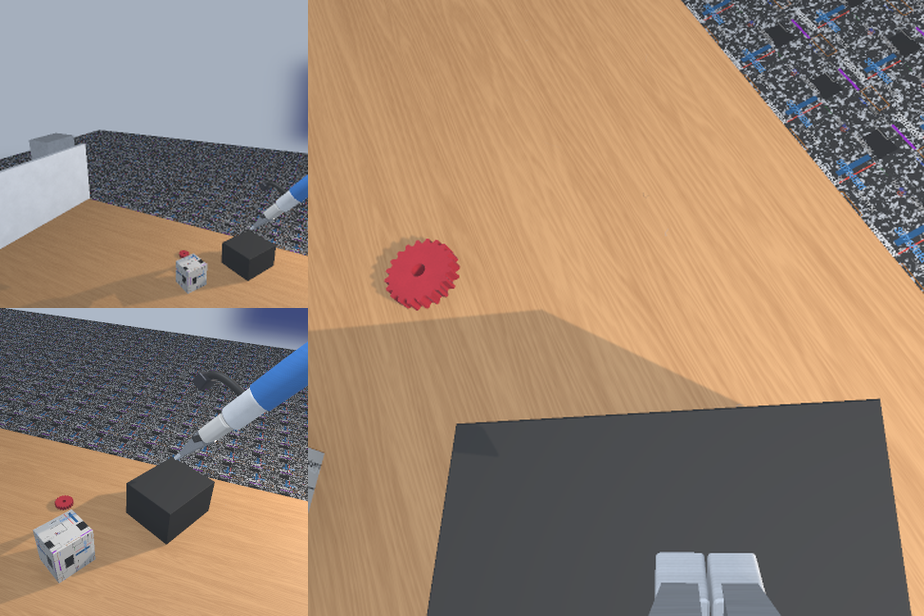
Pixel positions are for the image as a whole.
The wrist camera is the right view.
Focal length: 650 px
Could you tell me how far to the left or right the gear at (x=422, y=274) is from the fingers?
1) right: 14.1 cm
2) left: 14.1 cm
2
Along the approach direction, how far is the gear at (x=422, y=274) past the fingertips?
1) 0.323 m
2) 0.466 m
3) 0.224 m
3
